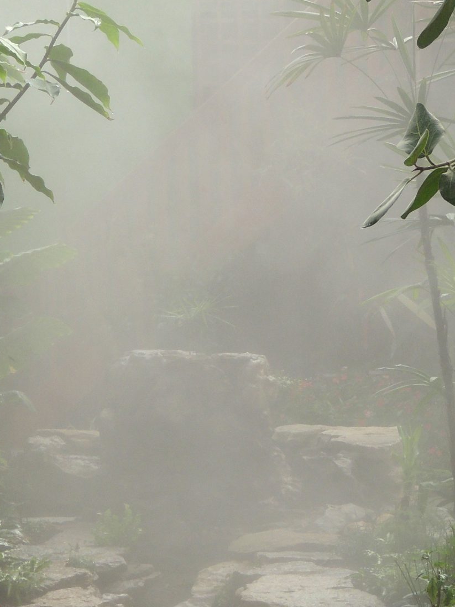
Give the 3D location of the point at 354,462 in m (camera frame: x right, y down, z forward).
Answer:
(0.85, 1.08, 7.16)

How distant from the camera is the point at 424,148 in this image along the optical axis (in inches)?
59.9

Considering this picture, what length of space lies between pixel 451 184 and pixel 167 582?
5255 mm

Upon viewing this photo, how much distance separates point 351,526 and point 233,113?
12.1ft

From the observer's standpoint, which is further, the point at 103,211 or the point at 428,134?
the point at 103,211

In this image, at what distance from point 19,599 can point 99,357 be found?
3.74 m

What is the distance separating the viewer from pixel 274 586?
18.5 feet

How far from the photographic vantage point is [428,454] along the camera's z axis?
254 inches

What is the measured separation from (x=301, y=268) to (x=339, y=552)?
3.12 meters

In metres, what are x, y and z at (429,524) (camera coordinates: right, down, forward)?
(1.08, 1.19, 5.72)

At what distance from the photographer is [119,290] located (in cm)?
869

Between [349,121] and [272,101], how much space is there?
639 mm

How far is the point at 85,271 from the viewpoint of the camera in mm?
8711

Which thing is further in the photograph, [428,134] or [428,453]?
[428,453]

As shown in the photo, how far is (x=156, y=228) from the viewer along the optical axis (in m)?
8.73

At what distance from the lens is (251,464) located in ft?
24.5

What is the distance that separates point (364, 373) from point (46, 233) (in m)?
2.82

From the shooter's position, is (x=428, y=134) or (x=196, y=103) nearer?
(x=428, y=134)

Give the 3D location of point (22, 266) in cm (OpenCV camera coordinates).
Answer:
(-135, -24, 697)

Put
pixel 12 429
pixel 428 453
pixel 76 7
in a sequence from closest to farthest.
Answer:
pixel 76 7, pixel 428 453, pixel 12 429

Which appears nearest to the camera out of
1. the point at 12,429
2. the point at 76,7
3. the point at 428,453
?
the point at 76,7

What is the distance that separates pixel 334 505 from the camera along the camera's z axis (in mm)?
7127

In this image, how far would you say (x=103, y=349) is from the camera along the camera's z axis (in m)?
8.66
